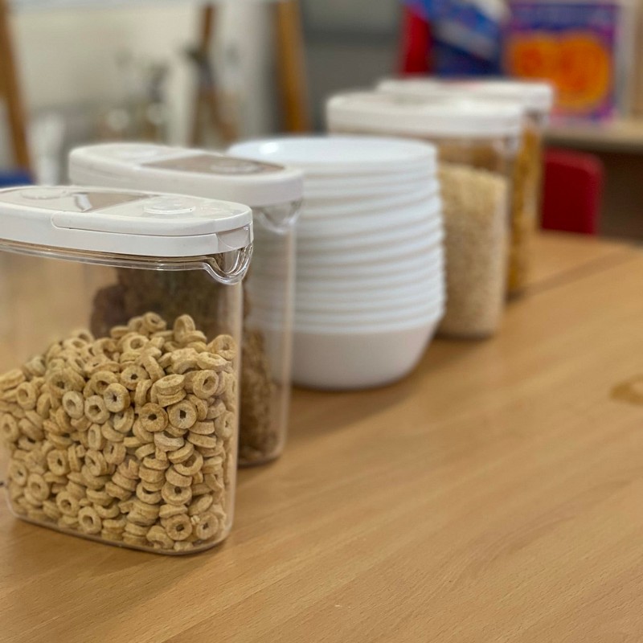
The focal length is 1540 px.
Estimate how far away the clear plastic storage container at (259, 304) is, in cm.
100.9
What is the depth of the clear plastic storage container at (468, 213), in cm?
124.0
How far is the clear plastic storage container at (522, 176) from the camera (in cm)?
137.1
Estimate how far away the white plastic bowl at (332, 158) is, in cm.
110.8
